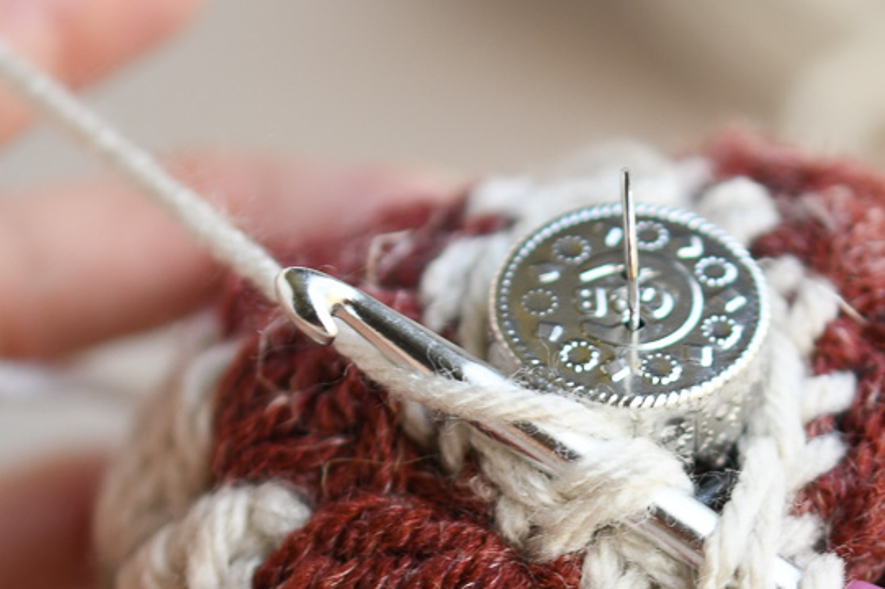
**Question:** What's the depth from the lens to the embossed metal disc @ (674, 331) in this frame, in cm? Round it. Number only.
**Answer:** 18

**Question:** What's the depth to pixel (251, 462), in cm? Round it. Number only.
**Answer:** 19

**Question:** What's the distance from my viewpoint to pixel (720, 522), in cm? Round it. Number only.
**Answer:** 18

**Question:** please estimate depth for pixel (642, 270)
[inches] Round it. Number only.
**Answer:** 7

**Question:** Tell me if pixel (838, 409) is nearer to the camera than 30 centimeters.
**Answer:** Yes.

